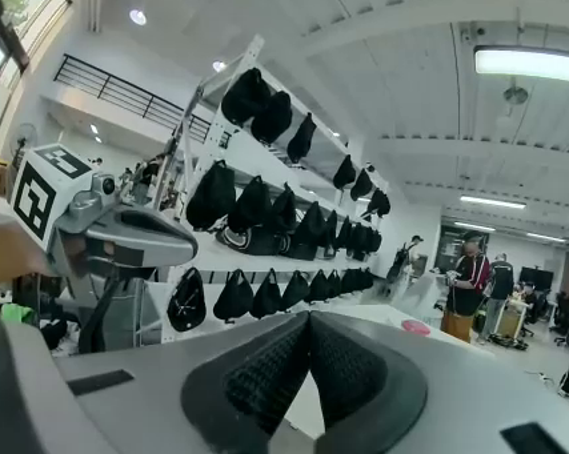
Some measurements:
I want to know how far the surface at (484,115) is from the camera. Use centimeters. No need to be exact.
Roughly 139 cm from the viewpoint.
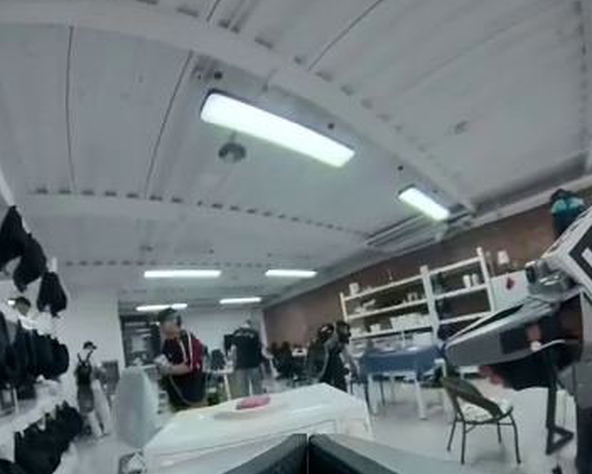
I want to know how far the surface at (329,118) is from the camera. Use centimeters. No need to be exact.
Roughly 230 cm from the viewpoint.
